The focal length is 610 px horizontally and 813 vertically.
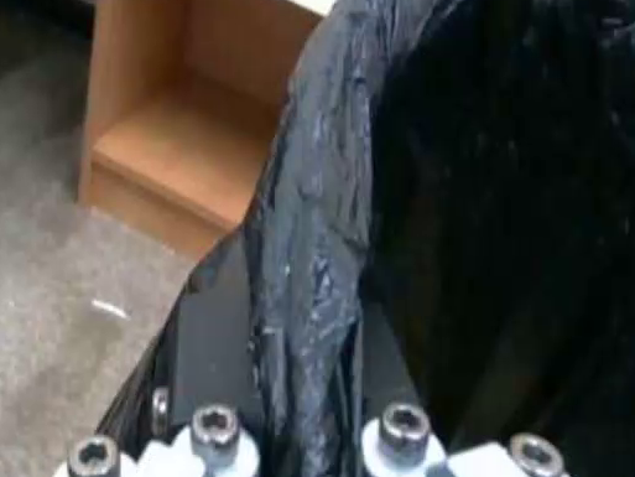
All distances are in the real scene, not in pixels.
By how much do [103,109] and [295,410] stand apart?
693 mm

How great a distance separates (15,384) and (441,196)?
0.49 m

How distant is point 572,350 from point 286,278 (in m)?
0.16

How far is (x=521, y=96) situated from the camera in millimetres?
193

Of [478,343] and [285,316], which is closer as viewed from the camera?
[285,316]

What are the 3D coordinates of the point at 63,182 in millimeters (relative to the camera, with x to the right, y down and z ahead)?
(-341, -58, 771)

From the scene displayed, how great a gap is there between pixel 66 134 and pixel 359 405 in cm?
85.1

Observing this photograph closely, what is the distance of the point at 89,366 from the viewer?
1.943ft

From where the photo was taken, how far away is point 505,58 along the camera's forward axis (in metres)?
0.18

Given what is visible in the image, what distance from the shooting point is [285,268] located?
0.341ft

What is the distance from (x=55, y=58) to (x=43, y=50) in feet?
0.09

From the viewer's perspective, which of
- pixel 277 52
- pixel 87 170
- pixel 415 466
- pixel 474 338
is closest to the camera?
pixel 415 466

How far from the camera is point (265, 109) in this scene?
96.6cm

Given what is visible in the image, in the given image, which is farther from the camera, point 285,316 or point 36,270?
point 36,270

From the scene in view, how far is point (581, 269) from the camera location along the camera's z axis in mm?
221

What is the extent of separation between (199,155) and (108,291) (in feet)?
0.67

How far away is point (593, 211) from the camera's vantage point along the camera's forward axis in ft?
0.70

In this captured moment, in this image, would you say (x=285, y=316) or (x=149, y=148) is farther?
(x=149, y=148)

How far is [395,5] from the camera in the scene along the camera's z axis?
0.459ft

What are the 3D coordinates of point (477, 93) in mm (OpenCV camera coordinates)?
(45, -31, 187)

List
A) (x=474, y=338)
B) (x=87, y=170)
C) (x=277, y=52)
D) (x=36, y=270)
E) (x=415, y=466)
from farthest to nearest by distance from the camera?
1. (x=277, y=52)
2. (x=87, y=170)
3. (x=36, y=270)
4. (x=474, y=338)
5. (x=415, y=466)

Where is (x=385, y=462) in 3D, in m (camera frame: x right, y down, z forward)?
(0.010, 0.025, 0.091)

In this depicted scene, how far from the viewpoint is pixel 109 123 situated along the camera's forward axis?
0.75 meters
